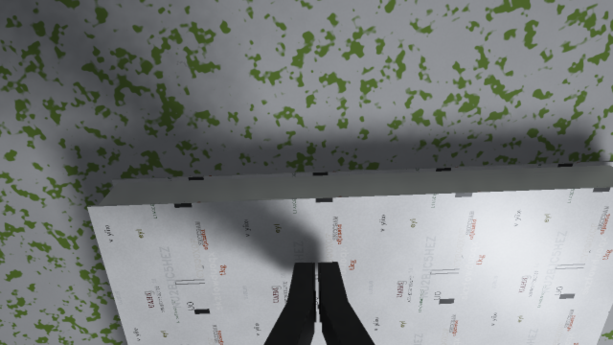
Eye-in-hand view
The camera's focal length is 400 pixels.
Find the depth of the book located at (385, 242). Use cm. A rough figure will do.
16 cm.
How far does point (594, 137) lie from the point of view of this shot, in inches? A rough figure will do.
7 in.
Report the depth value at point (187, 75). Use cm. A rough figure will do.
15 cm.
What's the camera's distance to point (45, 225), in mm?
175 mm.
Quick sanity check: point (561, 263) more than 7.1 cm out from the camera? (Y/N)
Y.
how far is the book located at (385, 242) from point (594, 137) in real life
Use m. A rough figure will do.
0.10 m.
